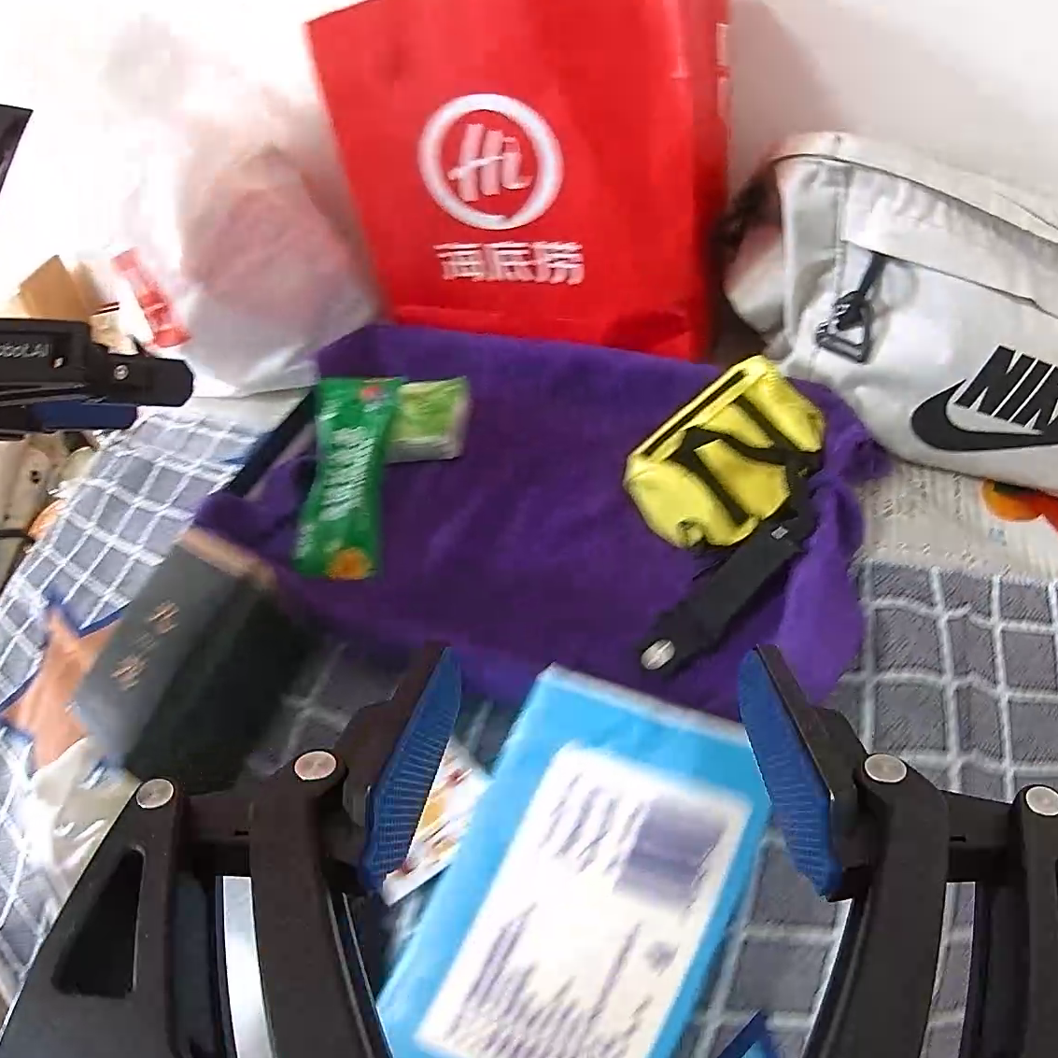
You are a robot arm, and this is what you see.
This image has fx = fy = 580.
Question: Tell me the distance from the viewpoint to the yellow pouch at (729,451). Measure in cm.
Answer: Around 27.4 cm.

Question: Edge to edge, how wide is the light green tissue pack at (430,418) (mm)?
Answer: My estimate is 45 mm.

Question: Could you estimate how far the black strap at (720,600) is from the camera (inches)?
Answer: Around 10.1 in.

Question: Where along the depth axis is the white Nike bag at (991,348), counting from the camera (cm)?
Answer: Looks like 24.6 cm.

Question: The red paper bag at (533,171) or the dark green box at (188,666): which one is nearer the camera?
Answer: The dark green box, I think.

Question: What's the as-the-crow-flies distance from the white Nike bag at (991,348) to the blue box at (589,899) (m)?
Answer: Around 0.308 m, point to point.

